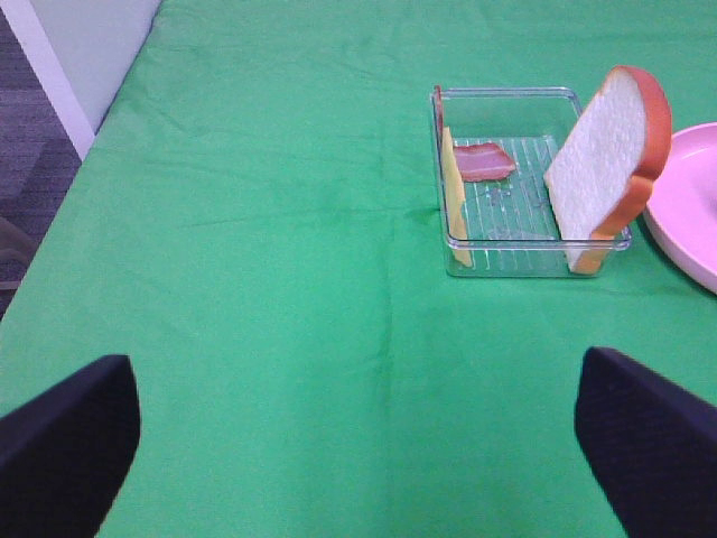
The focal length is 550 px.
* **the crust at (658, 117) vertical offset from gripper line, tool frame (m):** up by 0.022
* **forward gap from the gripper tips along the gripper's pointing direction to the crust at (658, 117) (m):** 0.259
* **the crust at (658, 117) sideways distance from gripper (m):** right by 0.197
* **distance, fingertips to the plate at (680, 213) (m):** 0.446
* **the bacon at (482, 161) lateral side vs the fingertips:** right
